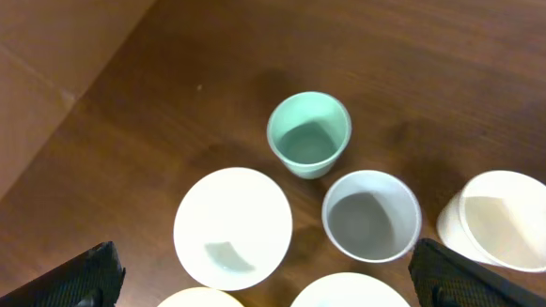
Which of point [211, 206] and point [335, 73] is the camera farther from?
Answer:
Point [335, 73]
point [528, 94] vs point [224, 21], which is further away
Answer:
Point [224, 21]
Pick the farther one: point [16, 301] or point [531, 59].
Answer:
Point [531, 59]
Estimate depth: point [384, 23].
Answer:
43.0 centimetres
